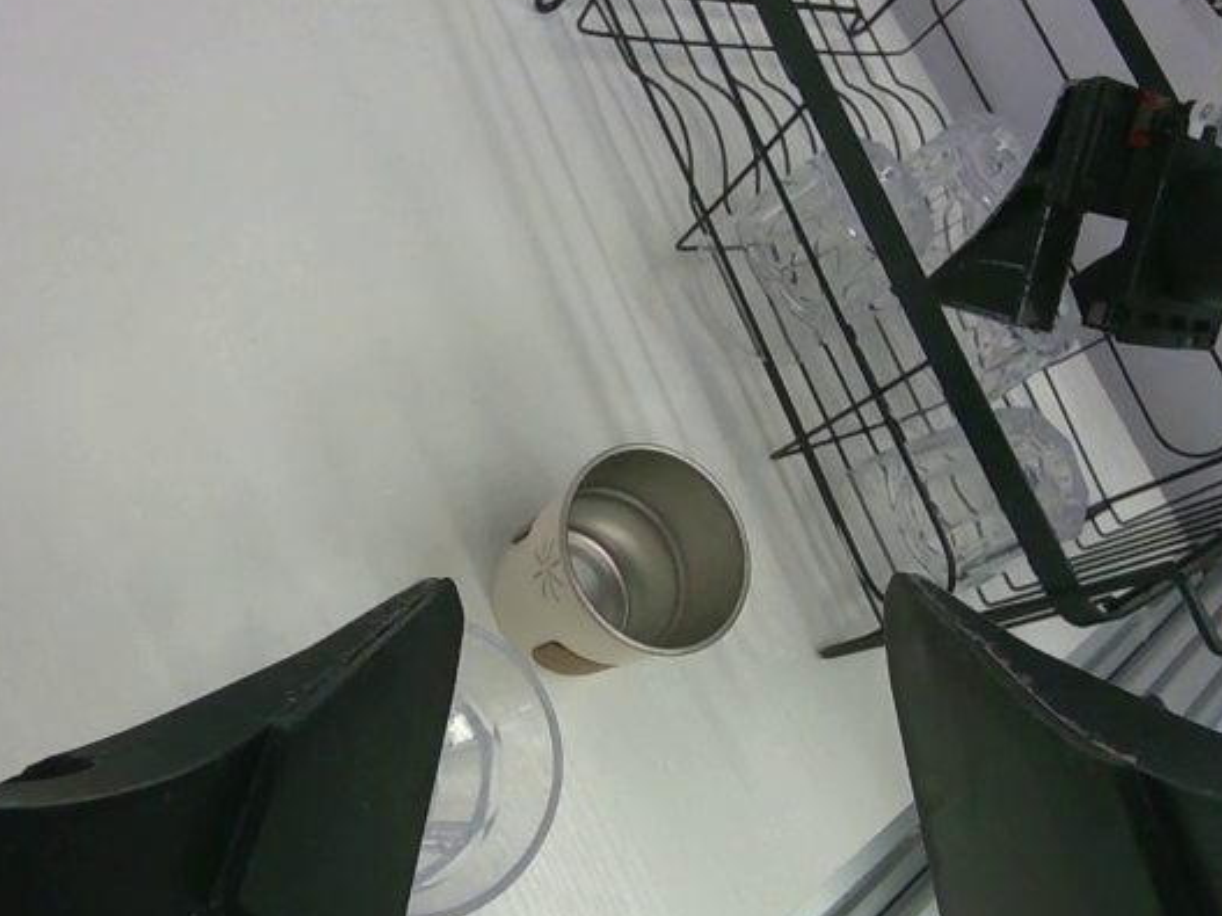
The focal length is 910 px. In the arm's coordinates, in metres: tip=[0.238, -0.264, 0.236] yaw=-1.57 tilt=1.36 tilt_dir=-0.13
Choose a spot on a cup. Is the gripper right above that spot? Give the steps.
Cup: at (629, 573)
Where the gripper would land: (354, 773)
Error right in the image ≈ 0.095 m
Error up in the image ≈ 0.085 m
Image right, in the arm's axes = (cos(yaw), sin(yaw)) = (cos(-1.57), sin(-1.57)) = (0.001, -1.000)
Image up, in the arm's axes = (-sin(yaw), cos(yaw)) = (1.000, 0.001)
Move = error right * image right + error up * image up = 0.095 * (0.001, -1.000) + 0.085 * (1.000, 0.001) = (0.085, -0.095) m
New position = tip + move = (0.238, -0.264) + (0.085, -0.095) = (0.323, -0.359) m
Length of the move = sqrt(0.085^2 + (-0.095)^2) = 0.127 m
Lined up (within 0.02 m)? 0.127 >= 0.02, so no
